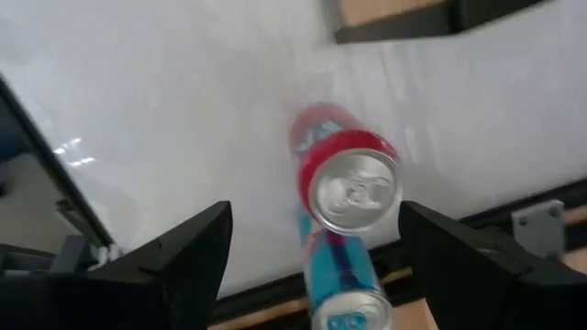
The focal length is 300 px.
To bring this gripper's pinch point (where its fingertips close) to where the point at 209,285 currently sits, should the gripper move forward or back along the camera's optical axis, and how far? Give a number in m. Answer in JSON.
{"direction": "back", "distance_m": 0.029}

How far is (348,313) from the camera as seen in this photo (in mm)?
186

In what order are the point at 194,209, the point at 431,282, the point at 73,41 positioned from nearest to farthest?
the point at 431,282
the point at 73,41
the point at 194,209

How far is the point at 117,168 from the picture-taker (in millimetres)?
283

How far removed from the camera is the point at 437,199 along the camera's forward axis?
31.0 centimetres

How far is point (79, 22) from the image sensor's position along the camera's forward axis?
0.238 m

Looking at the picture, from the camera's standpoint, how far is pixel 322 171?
0.168 metres

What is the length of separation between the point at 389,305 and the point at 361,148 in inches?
4.07

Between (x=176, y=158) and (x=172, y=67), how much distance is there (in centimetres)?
8.3

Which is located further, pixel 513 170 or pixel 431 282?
pixel 513 170

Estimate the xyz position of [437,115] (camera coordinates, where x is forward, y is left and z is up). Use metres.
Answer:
(0.279, -0.138, 0.047)

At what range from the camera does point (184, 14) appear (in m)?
0.240

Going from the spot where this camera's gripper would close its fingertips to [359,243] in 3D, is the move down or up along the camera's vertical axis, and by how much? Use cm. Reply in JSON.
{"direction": "down", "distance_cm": 4.3}

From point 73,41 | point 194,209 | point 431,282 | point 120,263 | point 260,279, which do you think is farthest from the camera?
point 260,279

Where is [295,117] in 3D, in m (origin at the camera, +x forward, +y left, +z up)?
(0.274, -0.004, 0.044)

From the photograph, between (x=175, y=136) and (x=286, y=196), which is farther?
(x=286, y=196)

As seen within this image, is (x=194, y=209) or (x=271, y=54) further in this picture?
(x=194, y=209)

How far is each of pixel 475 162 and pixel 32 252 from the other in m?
1.044

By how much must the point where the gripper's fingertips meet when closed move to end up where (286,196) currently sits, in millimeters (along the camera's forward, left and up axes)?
(192, 15, -13)

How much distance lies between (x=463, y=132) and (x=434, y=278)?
0.238 m

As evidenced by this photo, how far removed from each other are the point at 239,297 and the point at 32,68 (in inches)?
11.70

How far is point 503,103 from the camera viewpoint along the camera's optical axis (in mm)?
277

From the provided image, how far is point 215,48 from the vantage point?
0.250m

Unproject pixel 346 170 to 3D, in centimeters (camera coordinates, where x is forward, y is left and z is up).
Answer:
(16.8, -3.1, -0.3)

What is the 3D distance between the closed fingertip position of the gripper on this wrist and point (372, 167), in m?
0.071

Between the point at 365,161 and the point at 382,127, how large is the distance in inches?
5.01

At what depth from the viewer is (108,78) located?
0.254m
